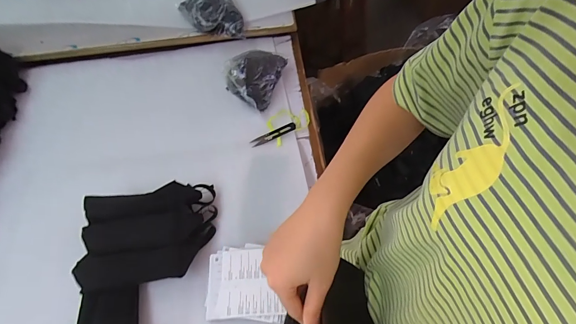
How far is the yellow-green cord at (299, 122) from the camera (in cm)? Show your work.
Edges: (271, 131), (303, 108)
Physical size: about 8.5 cm
Size in pixels = sqrt((303 - 271)^2 + (131 - 108)^2) = 39 px
Focal length: about 320 px
Depth = focal length * physical size / size in pixels = 320 * 8.5 / 39 = 69.7 cm
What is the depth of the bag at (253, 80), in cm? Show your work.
Edges: (271, 52), (248, 104)
Physical size: about 13.1 cm
Size in pixels = sqrt((271 - 248)^2 + (104 - 52)^2) = 57 px
Depth = focal length * physical size / size in pixels = 320 * 13.1 / 57 = 73.5 cm
